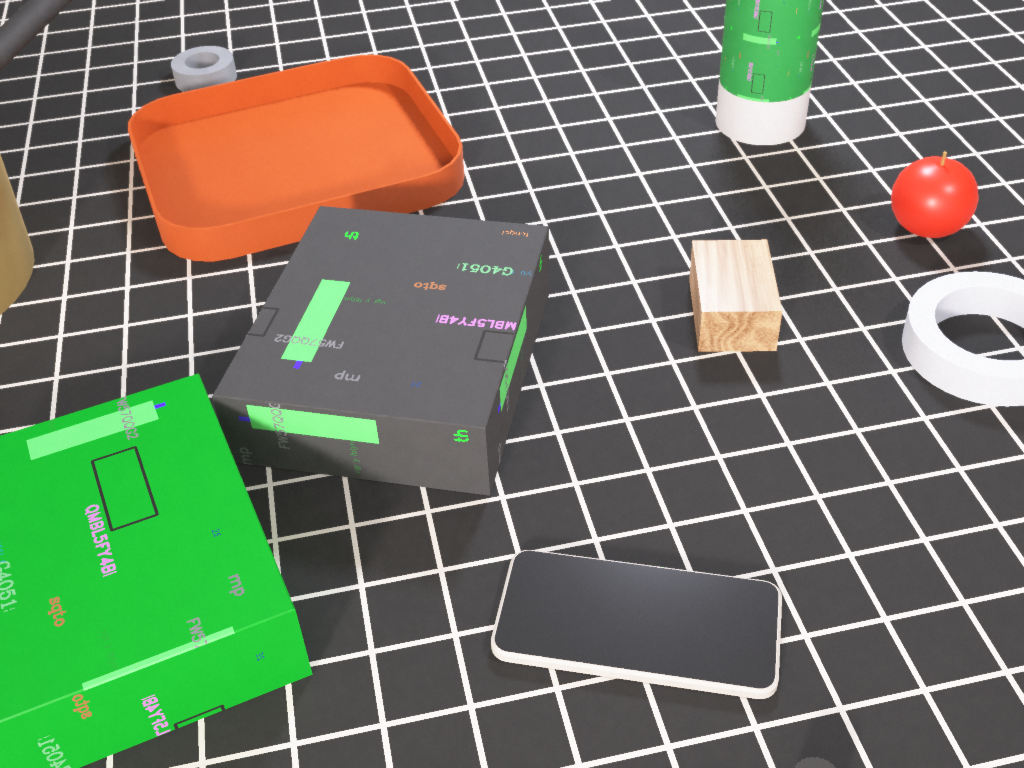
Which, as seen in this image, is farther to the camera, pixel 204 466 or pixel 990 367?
pixel 990 367

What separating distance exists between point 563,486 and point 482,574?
8.1cm

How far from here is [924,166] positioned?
86.1cm

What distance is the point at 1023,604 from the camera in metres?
0.64

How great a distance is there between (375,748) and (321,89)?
67.4cm

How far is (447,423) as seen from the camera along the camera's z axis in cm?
67.9

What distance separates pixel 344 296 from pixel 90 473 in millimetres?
197

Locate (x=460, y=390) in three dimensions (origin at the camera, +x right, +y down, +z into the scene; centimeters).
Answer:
(-3.0, 0.4, 69.8)

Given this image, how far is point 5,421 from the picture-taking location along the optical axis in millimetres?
778

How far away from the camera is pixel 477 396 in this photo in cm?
69.4

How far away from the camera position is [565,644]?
624 mm

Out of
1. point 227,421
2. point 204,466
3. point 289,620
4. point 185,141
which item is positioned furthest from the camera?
point 185,141

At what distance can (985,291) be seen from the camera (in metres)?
0.81

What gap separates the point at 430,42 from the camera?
115.2cm

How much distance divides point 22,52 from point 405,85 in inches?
15.85

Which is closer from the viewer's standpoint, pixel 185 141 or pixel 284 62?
pixel 185 141

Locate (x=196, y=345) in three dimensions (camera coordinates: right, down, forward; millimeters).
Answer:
(-220, -27, 828)

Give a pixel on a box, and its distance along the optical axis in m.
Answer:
[390,350], 0.727 m
